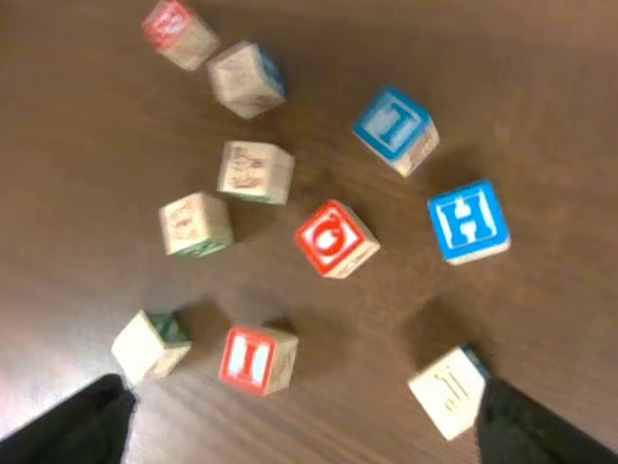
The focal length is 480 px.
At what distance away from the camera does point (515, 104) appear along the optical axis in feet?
0.806

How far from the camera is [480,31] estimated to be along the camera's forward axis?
258mm

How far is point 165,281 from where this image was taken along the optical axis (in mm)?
322

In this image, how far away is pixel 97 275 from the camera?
1.143ft

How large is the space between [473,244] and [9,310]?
366 mm

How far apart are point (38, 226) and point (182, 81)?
0.561 ft

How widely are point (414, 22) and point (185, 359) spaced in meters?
0.250

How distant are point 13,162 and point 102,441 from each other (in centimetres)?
40.2

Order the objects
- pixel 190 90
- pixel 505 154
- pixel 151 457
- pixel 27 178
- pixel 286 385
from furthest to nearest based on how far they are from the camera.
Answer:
pixel 27 178
pixel 190 90
pixel 151 457
pixel 286 385
pixel 505 154

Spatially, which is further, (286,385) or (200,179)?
(200,179)

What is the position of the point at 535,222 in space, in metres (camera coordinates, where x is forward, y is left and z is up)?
(0.235, -0.111, 0.005)

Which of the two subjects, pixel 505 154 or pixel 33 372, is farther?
pixel 33 372

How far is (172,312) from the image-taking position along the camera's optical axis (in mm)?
317

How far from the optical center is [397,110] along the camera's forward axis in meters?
0.237

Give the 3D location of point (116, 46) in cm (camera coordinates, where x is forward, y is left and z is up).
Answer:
(37.1, 15.2, 14.7)

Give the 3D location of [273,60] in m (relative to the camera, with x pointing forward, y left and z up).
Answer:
(0.310, 0.023, 0.112)

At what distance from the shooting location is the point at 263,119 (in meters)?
0.307

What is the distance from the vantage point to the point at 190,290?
1.028 feet

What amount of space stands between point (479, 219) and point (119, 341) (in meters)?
0.222

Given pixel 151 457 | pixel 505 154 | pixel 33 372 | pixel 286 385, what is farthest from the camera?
pixel 33 372

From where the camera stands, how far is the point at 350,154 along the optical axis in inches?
10.99

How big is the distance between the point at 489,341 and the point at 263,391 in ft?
0.385

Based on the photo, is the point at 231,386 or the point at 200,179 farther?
the point at 200,179
